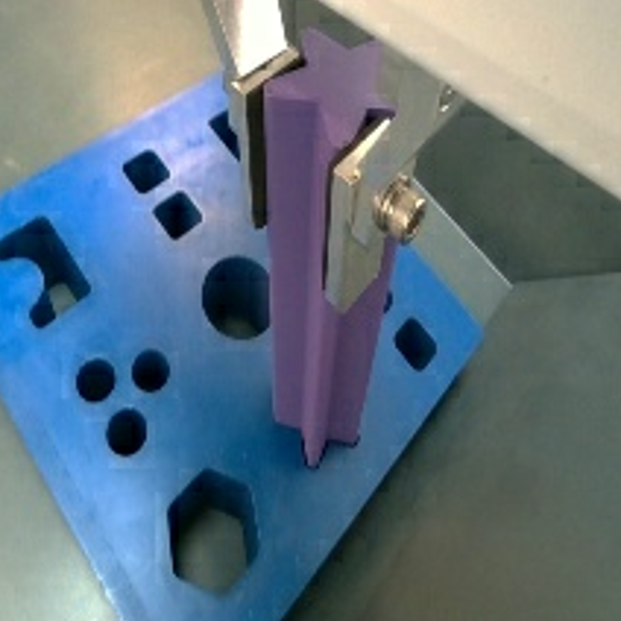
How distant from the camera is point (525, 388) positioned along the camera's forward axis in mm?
281

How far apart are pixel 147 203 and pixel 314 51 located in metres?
0.172

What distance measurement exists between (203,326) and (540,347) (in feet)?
0.707

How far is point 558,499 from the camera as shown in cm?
21.8

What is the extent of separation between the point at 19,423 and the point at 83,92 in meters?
0.238

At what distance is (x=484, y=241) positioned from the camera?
0.384 metres

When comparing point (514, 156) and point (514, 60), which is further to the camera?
point (514, 156)

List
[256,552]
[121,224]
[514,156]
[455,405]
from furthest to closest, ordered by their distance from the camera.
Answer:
[514,156], [455,405], [121,224], [256,552]

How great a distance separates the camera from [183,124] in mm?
304

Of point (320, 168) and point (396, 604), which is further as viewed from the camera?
point (396, 604)

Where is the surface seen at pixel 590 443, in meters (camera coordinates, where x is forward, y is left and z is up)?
(0.232, -0.140, -0.050)

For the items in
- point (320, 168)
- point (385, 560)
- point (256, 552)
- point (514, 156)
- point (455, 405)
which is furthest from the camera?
point (514, 156)

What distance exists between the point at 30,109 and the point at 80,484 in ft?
0.828

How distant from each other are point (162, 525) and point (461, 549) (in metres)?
0.142

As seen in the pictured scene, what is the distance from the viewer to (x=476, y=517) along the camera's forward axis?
231 mm

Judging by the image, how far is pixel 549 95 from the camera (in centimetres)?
6.7

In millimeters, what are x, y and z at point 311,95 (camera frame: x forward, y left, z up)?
(126, 0, 44)

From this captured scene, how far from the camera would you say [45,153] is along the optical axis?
33.0cm

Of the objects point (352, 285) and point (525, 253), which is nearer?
point (352, 285)

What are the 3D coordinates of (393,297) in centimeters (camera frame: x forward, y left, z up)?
(28.7, -5.1, 0.6)

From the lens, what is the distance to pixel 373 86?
130 mm

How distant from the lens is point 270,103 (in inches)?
4.96

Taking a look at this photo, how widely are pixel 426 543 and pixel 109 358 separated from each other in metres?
0.176
